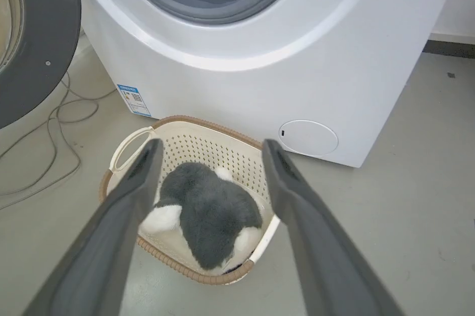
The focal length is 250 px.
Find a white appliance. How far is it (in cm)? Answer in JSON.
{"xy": [291, 73], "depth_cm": 39.9}
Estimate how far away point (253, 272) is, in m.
0.440
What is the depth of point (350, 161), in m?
0.494
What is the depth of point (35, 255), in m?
0.527
